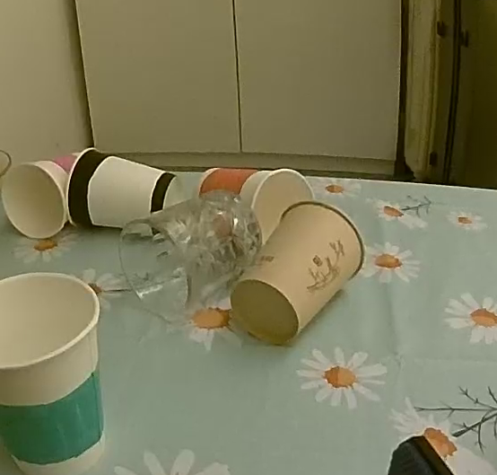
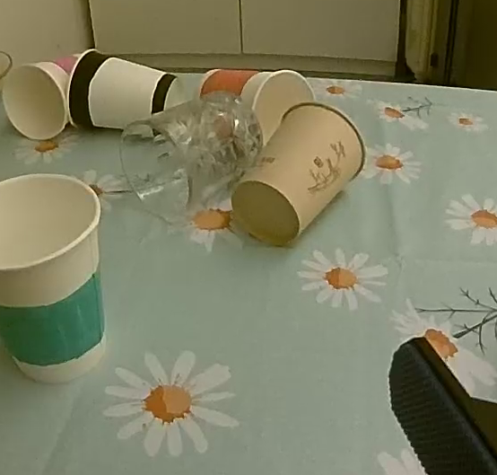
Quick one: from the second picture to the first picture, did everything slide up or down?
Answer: Down.
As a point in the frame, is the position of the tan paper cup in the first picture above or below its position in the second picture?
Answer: Below.
